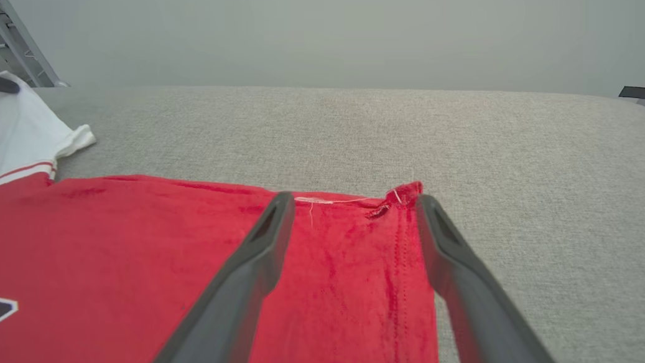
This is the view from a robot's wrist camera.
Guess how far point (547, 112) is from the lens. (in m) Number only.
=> 0.270
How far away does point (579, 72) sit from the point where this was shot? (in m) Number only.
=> 0.414
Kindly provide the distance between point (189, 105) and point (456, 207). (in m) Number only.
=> 0.264
